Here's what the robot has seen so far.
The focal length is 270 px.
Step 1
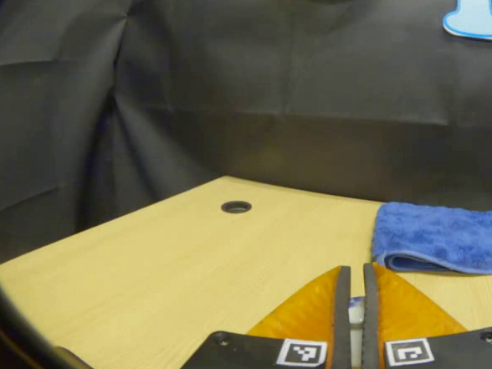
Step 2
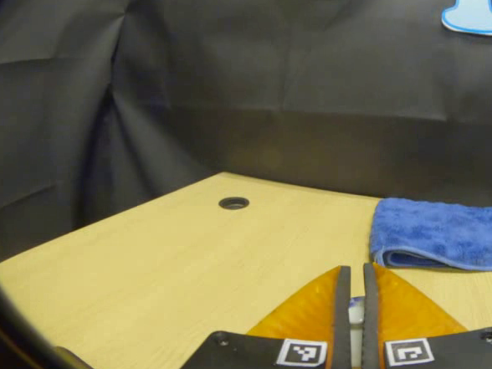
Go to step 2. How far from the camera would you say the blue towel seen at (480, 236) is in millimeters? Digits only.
254
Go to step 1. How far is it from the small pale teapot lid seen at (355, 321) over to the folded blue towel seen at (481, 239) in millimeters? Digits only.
322
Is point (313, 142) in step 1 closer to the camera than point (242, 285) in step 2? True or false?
false
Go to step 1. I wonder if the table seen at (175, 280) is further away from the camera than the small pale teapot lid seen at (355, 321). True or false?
true
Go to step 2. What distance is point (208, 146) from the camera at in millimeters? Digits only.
671
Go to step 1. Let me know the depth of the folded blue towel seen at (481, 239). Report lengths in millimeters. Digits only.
255
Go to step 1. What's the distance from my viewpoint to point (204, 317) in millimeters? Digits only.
248
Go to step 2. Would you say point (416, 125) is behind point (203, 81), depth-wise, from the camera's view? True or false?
false
